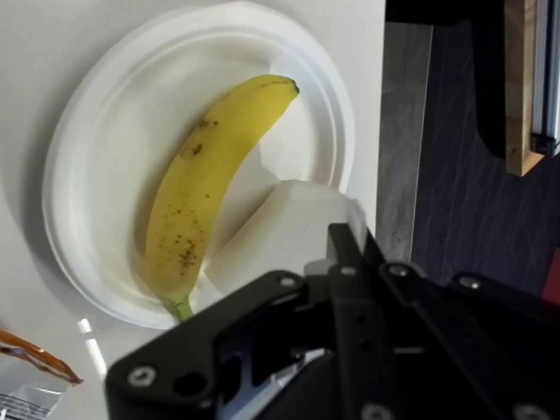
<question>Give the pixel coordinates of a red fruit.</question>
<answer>not in view</answer>
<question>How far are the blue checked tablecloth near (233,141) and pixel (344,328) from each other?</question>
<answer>no blue checked tablecloth in view</answer>
<question>At which pixel can you see the plate, and how far away, in cm?</question>
<answer>(56,192), 23.0 centimetres</answer>
<question>So how far away from us is the yellow banana near (200,181) in this picture?</question>
<answer>25.9 centimetres</answer>
